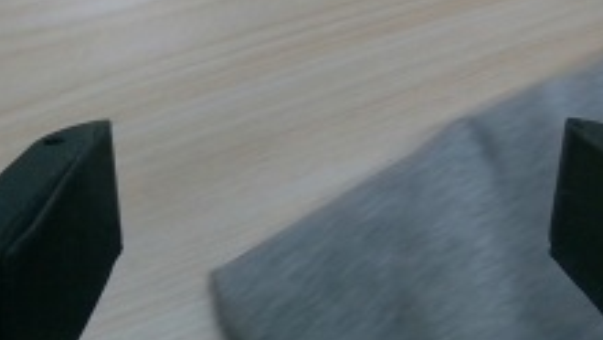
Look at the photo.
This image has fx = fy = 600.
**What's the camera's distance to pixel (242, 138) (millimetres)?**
Approximately 184mm.

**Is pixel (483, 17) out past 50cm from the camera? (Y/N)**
N.

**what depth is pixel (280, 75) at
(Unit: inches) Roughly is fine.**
Approximately 8in.

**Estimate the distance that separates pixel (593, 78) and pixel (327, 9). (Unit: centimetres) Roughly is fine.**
Approximately 9cm.

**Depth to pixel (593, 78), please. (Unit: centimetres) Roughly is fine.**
Approximately 20cm.

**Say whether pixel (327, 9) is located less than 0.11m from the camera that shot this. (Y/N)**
N.

